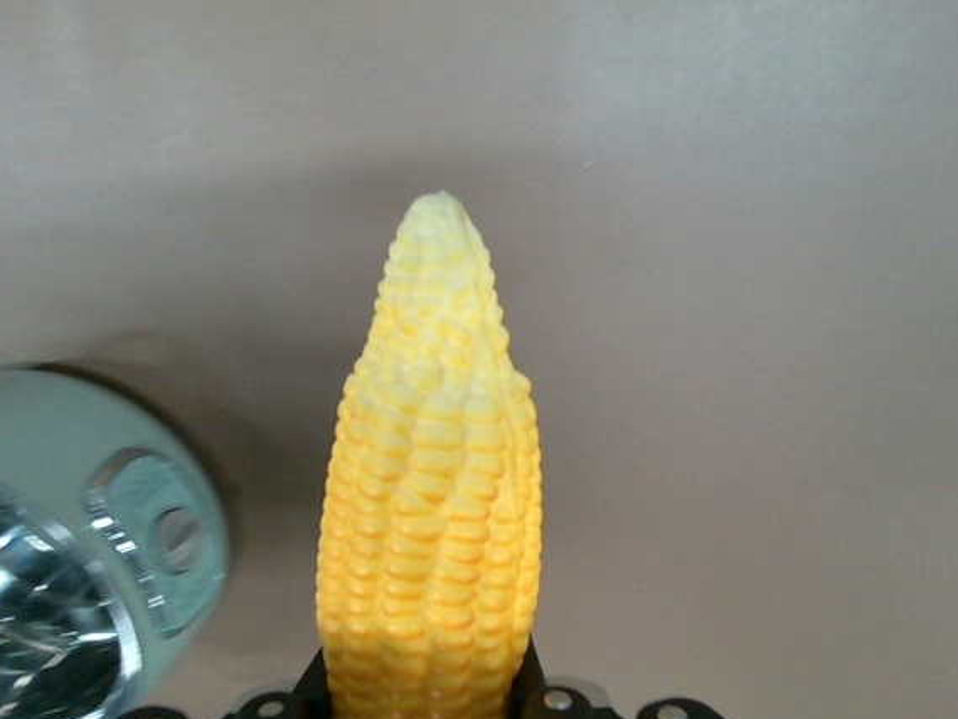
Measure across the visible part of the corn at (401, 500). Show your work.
Physical size: about 3.7 cm
Edge pixels: (325, 498), (540, 505)
Size in pixels = sqrt((540 - 325)^2 + (505 - 498)^2) = 215 px
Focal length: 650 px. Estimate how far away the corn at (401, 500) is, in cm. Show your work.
Depth = focal length * physical size / size in pixels = 650 * 3.7 / 215 = 11.2 cm
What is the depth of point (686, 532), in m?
0.455
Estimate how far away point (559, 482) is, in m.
0.450
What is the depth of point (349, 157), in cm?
37.7
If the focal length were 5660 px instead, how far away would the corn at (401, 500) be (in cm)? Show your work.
Depth = focal length * physical size / size in pixels = 5660 * 3.7 / 215 = 97.4 cm
